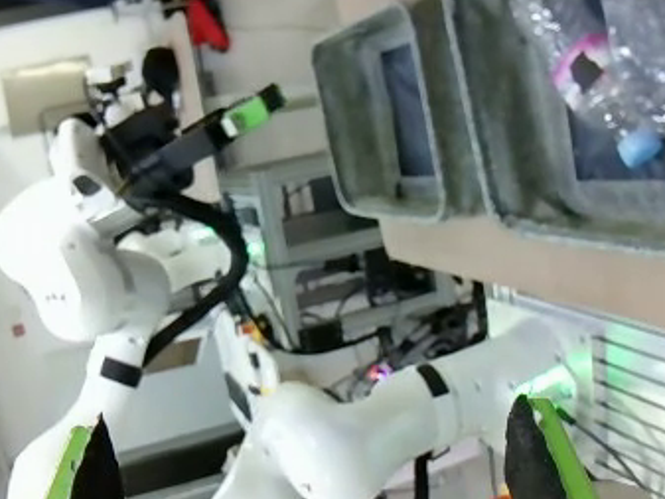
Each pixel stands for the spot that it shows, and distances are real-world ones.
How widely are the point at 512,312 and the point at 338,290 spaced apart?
5.351 feet

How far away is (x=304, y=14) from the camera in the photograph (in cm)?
369.0

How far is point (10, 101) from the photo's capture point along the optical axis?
18.071 ft

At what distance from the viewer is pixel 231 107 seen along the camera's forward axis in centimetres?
63.0

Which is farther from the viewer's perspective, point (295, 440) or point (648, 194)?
point (295, 440)

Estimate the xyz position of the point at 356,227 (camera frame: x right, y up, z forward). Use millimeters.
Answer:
(82, 75, 2501)

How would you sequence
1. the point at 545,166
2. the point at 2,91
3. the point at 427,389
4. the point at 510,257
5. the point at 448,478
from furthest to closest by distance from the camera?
the point at 2,91
the point at 448,478
the point at 427,389
the point at 510,257
the point at 545,166

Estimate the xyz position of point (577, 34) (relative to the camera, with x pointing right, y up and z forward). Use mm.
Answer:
(184, 159, 503)

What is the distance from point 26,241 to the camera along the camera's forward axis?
0.700 m

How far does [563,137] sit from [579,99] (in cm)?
10.1

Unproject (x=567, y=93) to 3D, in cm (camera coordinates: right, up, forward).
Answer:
(17.7, 11.6, 51.5)

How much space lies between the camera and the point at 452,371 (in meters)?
0.899

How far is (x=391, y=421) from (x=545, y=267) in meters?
0.276

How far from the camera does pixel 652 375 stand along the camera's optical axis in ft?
2.505

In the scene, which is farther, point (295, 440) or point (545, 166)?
point (295, 440)

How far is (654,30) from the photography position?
43.7 centimetres

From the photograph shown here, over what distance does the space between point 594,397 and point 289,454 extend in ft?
1.295

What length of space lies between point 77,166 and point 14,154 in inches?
216.02

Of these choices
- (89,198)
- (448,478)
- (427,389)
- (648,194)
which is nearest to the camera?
(648,194)

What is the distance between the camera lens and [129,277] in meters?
0.767

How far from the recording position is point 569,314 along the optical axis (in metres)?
0.893

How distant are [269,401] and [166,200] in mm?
293

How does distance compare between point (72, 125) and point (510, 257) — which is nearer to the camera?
point (72, 125)
